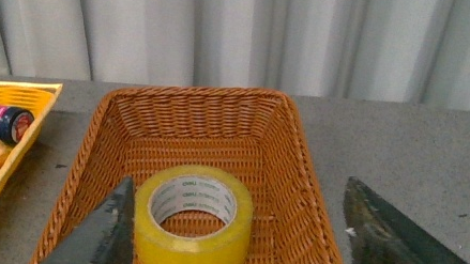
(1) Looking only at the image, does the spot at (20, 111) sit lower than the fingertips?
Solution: Nope.
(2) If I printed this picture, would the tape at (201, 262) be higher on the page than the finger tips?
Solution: Nope.
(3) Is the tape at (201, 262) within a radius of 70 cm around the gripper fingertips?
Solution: Yep.
